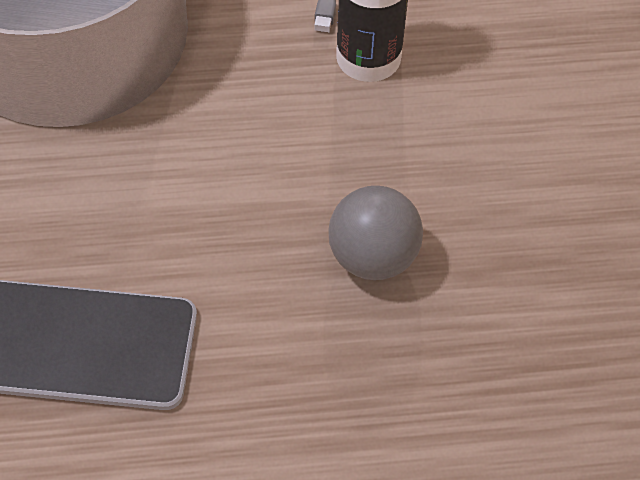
Question: What's the as-the-crow-flies distance from the ball @ [375, 232] to the plug @ [324, 15]?
Answer: About 20.7 centimetres, straight-line.

Question: What's the distance to the plug @ [324, 15] from the camera position?
Answer: Somewhere near 85.0 centimetres.

Question: Is it the case that the point at [142, 371] is closer to the camera than the point at [45, 18]? Answer yes or no.
Answer: Yes.

Question: Find the real distance, not the image one, between the point at [39, 229] and the point at [350, 59].
Answer: 23.2 centimetres or so.

Question: Estimate depth: the ball @ [375, 232].
Answer: Maybe 71.1 centimetres.

Question: Find the distance between the point at [39, 229] and the camera.
Answer: Its depth is about 77.0 centimetres.

